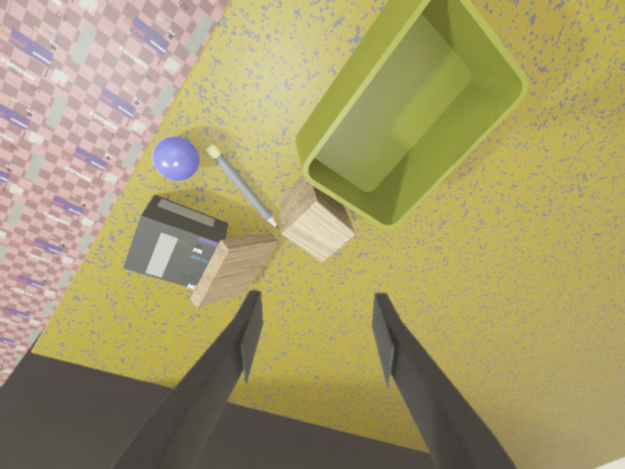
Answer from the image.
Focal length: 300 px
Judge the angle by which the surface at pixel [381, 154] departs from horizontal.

~0 deg

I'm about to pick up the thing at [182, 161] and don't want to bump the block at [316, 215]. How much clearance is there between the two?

~9 cm

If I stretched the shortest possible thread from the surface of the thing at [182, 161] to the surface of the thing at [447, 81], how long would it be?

~9 cm

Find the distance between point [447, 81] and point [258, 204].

~22 cm

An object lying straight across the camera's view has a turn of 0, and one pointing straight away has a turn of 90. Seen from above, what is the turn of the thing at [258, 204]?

~59 deg

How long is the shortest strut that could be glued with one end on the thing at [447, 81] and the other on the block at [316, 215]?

~1 cm

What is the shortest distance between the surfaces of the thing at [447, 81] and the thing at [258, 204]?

~6 cm

